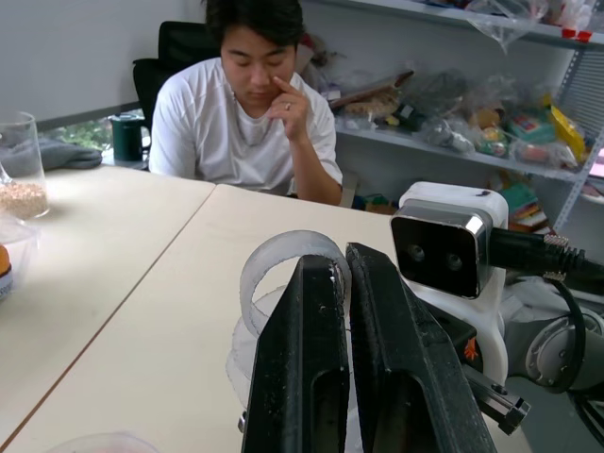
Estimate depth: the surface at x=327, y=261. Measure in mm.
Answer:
Somewhere near 85 mm.
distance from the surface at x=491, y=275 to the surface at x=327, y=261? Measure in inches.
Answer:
Looks like 4 in.
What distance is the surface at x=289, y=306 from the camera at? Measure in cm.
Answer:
Roughly 7 cm.
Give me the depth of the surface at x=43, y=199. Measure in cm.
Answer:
Depth: 50 cm.
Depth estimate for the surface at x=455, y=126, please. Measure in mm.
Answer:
Maybe 1470 mm.
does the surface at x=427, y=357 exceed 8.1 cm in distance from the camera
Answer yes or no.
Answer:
no
